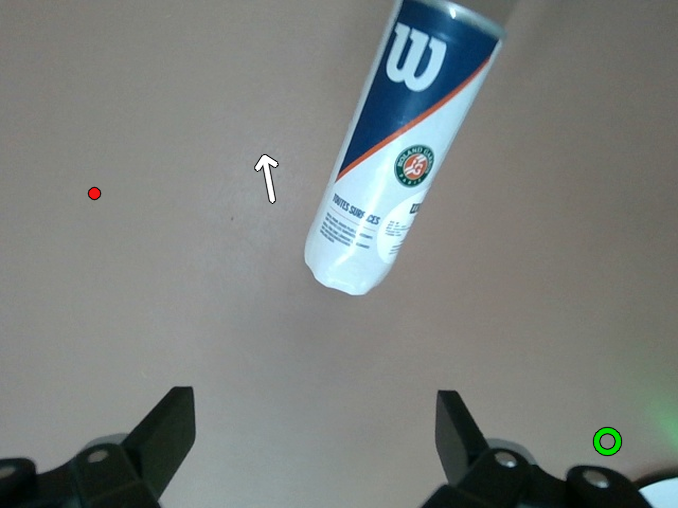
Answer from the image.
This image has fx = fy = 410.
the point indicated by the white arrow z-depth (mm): 352
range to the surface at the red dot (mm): 376
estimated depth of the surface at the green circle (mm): 504
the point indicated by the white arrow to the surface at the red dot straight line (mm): 166
